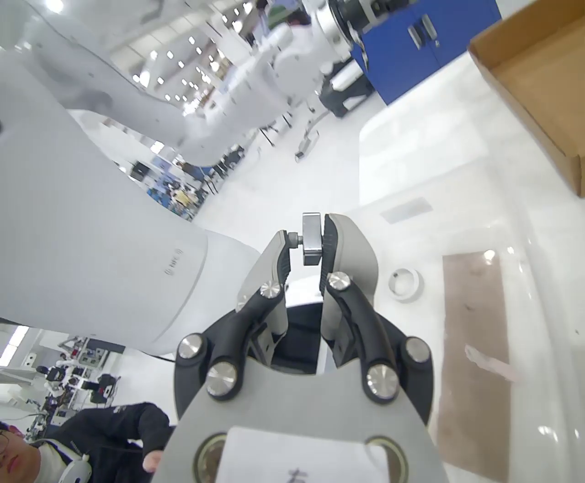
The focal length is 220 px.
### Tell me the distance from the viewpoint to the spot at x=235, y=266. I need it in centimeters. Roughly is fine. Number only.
37

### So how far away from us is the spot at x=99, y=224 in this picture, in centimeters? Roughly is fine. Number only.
25

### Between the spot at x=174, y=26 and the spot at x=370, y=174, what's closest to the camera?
spot at x=370, y=174

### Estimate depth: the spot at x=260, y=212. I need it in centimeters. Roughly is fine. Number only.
270

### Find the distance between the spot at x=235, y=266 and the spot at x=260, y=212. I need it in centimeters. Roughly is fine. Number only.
237

